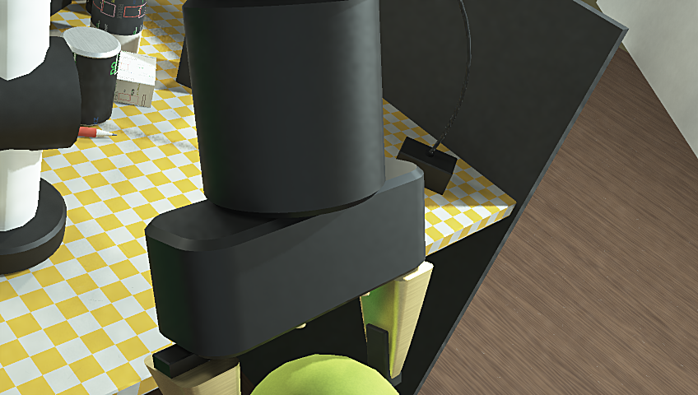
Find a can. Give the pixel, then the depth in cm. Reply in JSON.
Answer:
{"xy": [95, 71], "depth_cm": 91.8}

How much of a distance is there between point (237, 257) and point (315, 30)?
0.076 m

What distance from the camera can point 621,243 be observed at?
9.465 ft

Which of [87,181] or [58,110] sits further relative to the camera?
[87,181]

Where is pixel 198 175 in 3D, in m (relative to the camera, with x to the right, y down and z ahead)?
(-0.196, -0.028, 0.960)

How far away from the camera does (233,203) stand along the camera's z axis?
24.9 centimetres

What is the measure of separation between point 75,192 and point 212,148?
0.672m

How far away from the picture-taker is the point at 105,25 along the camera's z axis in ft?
3.580

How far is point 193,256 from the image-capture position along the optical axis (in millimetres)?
231

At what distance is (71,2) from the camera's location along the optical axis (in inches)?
47.87

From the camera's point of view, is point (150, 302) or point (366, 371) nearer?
point (366, 371)

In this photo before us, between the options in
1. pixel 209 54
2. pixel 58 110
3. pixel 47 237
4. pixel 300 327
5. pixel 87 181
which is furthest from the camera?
pixel 87 181

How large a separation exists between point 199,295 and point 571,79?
2.995 feet

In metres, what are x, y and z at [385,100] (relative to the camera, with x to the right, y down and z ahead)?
(0.064, -0.170, 1.293)

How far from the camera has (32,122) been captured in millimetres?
658

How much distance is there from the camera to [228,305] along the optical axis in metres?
0.237

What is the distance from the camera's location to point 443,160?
1.106 meters

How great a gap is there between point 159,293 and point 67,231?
610mm
